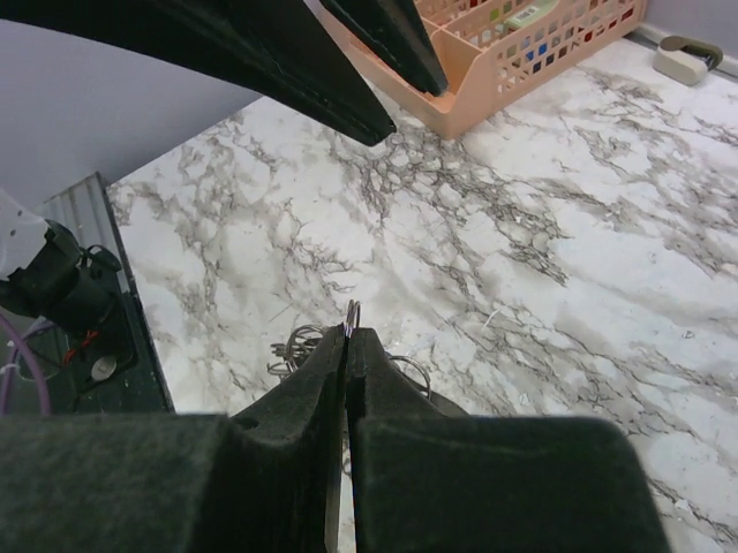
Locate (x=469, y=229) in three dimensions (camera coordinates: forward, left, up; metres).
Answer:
(0.482, -0.105, 0.052)

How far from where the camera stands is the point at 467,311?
1.411 ft

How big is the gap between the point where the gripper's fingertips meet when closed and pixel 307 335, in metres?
0.32

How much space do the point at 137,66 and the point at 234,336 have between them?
0.44 metres

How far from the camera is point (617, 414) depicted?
1.148ft

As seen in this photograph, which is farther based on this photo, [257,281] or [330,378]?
[257,281]

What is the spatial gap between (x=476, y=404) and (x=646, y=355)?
0.473 ft

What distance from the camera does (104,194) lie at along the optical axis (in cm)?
68.5

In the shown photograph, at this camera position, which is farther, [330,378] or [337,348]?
[337,348]

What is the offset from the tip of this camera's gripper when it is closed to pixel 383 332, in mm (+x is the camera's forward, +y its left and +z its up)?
(291, -19, -34)

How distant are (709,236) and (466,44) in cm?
32.5

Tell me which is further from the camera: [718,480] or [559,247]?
[559,247]

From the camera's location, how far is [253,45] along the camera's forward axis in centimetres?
10.3

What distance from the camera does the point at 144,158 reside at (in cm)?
73.9

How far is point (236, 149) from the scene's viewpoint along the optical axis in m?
0.66

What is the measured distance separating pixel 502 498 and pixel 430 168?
21.20 inches

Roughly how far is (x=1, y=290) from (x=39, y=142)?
0.34 m

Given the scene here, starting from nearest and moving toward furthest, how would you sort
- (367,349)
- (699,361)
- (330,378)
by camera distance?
(330,378)
(367,349)
(699,361)

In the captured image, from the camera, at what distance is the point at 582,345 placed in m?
0.39

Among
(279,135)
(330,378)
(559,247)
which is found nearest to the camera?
(330,378)

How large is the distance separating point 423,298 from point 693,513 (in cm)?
26.1

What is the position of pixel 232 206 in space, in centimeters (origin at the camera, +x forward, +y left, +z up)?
(59.5, 18.2, 9.4)

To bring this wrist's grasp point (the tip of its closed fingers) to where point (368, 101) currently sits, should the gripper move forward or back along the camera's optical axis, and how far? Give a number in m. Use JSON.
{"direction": "back", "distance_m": 0.018}

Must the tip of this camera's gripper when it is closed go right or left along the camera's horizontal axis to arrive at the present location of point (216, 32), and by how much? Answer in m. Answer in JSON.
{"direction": "left", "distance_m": 0.027}

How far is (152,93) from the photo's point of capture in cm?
67.8

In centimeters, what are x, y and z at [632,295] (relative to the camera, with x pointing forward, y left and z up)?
(39.9, -23.2, -1.5)

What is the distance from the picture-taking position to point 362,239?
0.51 meters
